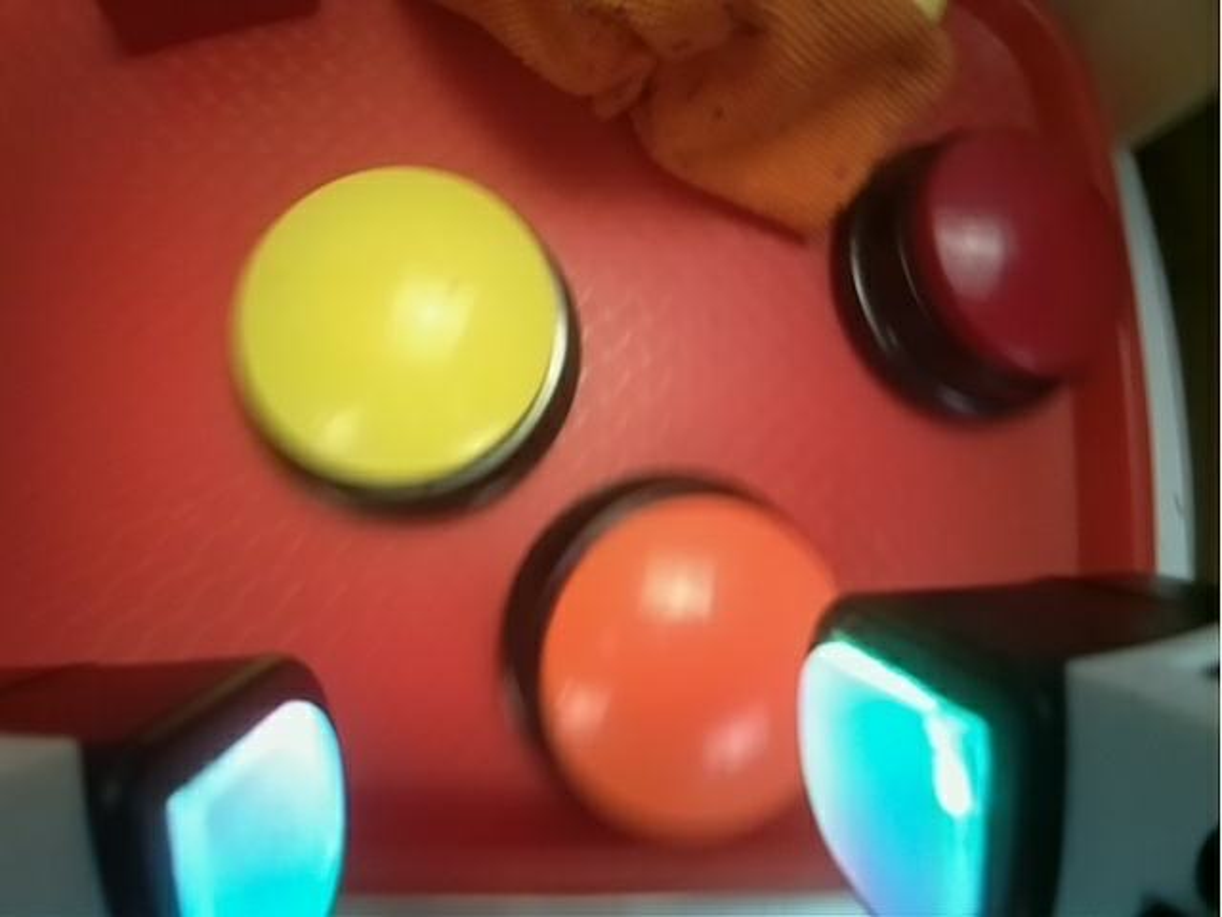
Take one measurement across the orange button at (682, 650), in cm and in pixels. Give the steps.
Physical span ≈ 7.4 cm
Edge pixels: (650, 835), (710, 496)
Span in pixels = √((710 − 650)² + (835 − 496)²) = 344 px
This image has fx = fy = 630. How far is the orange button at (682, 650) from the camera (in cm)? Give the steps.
Depth = focal length × physical span / span in pixels = 630 × 7.4 / 344 = 13.6 cm
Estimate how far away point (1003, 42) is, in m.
0.21
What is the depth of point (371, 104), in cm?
17.6
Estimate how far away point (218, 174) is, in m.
0.17
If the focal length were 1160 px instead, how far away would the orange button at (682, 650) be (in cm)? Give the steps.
Depth = focal length × physical span / span in pixels = 1160 × 7.4 / 344 = 25.0 cm
